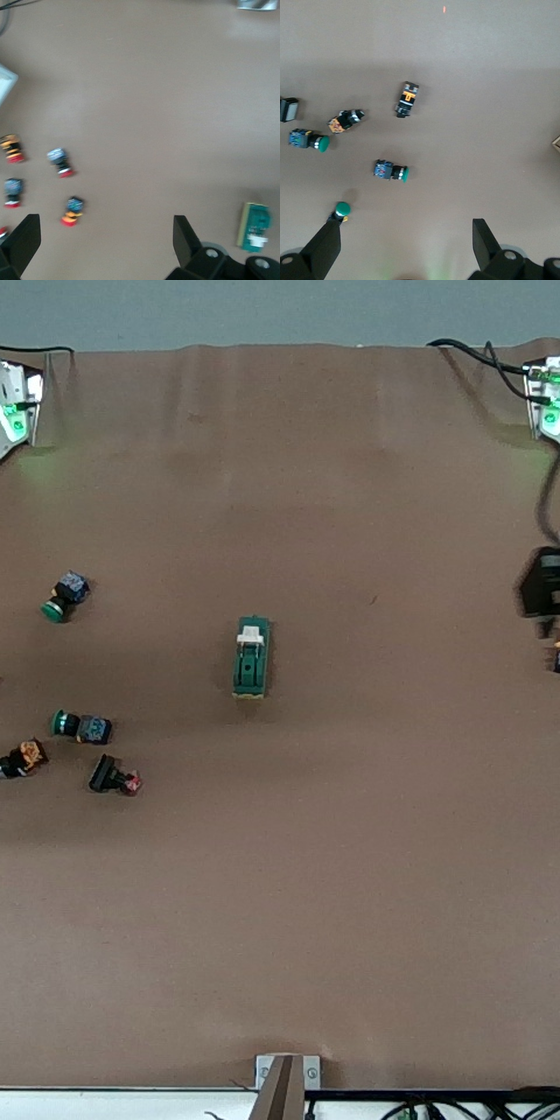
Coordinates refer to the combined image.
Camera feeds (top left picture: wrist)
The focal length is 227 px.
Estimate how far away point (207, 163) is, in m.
0.595
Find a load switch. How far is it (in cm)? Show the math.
Location: (254, 226)
Endpoints: (249, 251), (259, 204)
Size in the image = sqrt((259 - 249)^2 + (251 - 204)^2) = 48 px
Real size: about 12.4 cm
Distance = focal length * real size / size in the image = 227 * 12.4 / 48 = 58.6 cm
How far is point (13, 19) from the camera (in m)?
0.608
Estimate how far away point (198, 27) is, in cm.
57.3
